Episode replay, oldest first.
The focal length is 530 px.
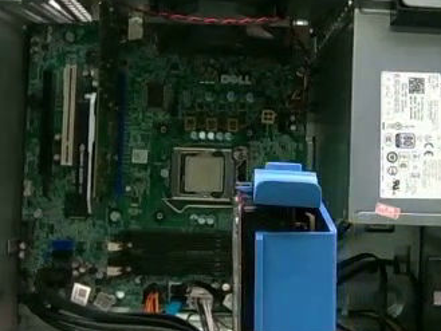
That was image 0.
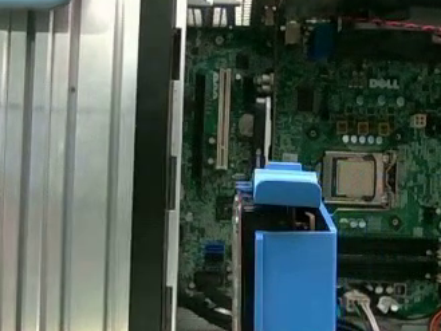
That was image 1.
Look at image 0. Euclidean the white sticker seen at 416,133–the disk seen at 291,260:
222 mm
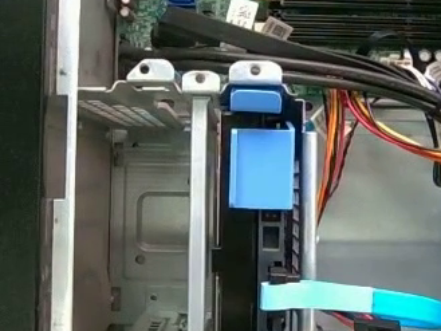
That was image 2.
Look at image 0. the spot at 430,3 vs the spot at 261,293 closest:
the spot at 261,293
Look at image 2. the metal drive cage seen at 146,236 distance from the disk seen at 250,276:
159 mm
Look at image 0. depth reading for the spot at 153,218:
462 mm
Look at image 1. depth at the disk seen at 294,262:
124 mm
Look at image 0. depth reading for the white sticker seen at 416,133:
319 mm
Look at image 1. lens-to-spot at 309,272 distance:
124 mm
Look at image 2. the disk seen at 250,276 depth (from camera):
176 mm
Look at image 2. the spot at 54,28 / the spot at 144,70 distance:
30 mm
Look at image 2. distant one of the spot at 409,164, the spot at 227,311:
the spot at 409,164
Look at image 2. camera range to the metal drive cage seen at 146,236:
326 mm
